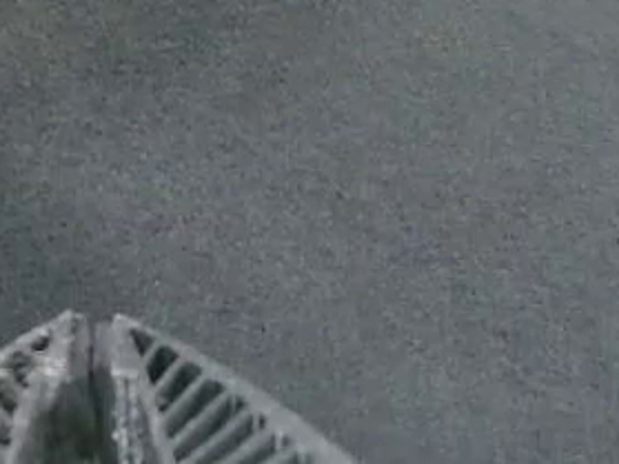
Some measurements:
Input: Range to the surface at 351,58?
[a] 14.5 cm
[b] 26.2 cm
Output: b
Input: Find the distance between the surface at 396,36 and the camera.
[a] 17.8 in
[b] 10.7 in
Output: b
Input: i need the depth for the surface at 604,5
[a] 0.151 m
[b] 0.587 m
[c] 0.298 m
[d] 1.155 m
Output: c
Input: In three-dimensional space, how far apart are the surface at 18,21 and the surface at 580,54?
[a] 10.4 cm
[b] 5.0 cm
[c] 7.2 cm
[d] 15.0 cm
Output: d
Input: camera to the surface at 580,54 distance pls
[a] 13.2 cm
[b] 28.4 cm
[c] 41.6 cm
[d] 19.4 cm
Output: b
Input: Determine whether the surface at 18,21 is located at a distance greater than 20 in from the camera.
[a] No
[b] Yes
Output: a
